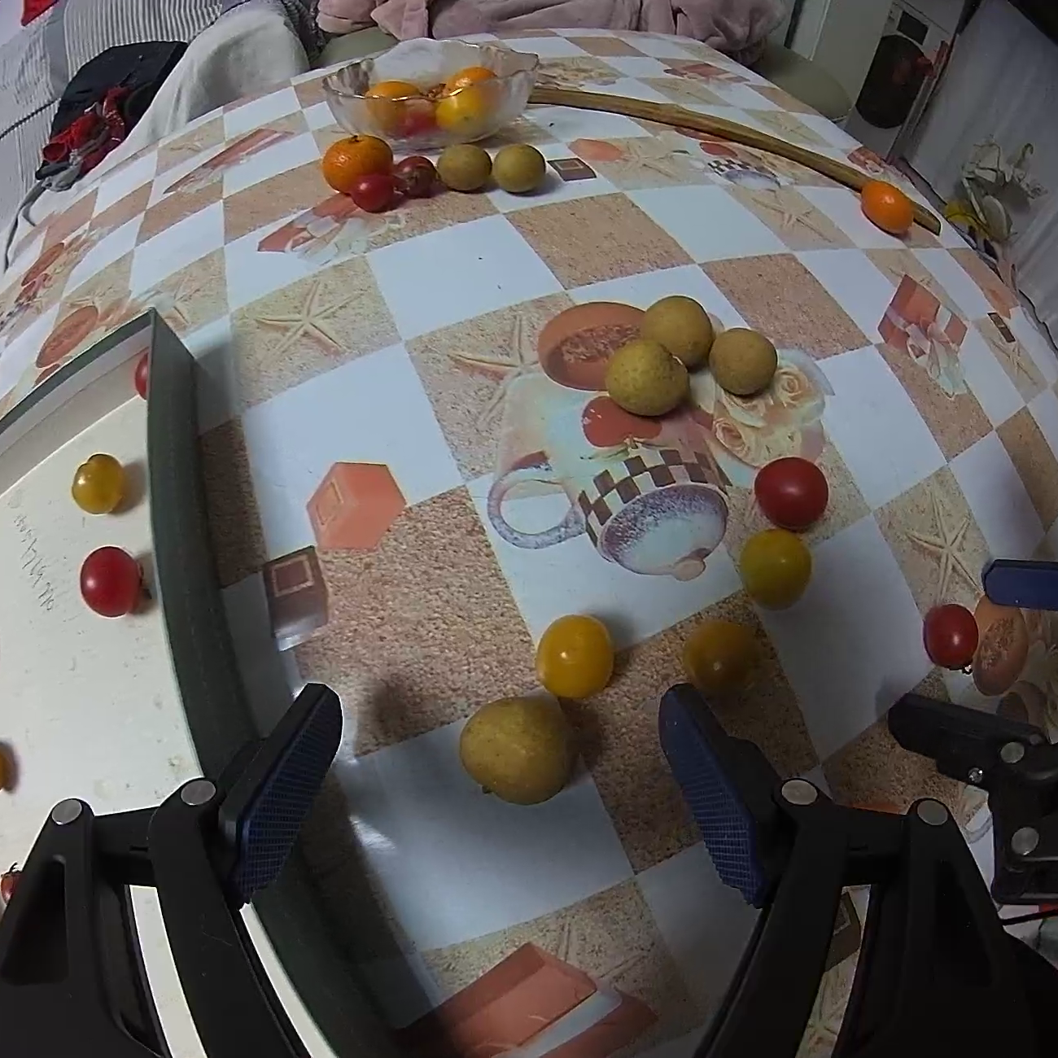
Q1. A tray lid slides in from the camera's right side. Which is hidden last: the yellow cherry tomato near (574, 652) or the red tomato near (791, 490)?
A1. The yellow cherry tomato.

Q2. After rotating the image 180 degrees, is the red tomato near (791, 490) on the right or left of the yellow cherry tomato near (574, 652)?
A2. Left.

